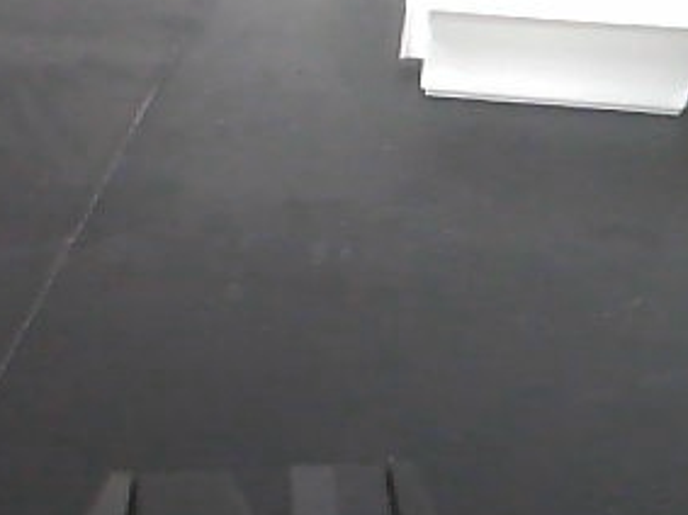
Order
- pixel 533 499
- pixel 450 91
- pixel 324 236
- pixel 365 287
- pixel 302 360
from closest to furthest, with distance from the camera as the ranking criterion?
pixel 533 499, pixel 302 360, pixel 365 287, pixel 324 236, pixel 450 91

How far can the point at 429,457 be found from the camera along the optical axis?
367 mm

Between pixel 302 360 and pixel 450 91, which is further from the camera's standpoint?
pixel 450 91

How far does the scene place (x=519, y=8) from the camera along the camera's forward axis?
571 mm

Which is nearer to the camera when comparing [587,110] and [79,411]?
[79,411]

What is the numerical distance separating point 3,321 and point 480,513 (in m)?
0.179

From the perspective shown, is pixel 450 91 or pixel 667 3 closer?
pixel 667 3

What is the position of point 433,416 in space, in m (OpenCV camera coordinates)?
(0.029, 0.051, 0.386)

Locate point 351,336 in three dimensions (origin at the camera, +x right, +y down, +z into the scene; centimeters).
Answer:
(0.3, 2.8, 42.2)

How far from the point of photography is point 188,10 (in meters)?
0.707

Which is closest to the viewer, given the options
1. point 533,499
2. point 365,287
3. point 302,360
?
point 533,499

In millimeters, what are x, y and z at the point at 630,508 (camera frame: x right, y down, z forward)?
(82, 73, 355)

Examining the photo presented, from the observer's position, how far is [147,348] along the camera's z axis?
0.406m

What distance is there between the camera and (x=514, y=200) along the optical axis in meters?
0.520

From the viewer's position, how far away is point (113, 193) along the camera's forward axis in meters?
0.503

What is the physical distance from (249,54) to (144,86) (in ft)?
0.233

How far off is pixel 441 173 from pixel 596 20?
0.109 m

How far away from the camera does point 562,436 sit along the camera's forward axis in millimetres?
382

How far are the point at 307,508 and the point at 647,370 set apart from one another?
1.091 ft

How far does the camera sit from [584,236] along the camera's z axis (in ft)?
1.627

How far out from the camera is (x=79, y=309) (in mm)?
424

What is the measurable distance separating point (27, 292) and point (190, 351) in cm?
7.0

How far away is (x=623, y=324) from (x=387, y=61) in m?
0.260
